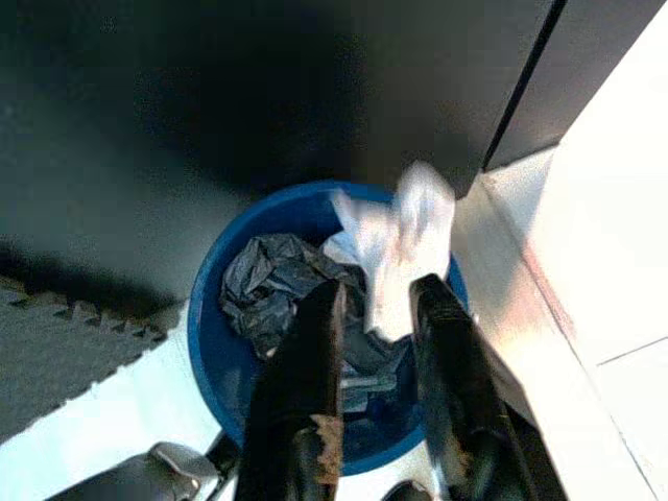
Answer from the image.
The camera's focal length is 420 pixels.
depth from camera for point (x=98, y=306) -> I'd estimate 53.6 cm.
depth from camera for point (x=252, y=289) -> It's roughly 45.4 cm from the lens.
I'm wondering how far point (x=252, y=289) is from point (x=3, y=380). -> I get 34.1 cm.
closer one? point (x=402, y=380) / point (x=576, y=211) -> Point (x=402, y=380) is closest.
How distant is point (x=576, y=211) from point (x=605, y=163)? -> 9.8 cm or so.
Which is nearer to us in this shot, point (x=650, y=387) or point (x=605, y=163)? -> Pretty sure it's point (x=650, y=387).
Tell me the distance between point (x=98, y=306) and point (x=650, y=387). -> Around 74.4 cm.
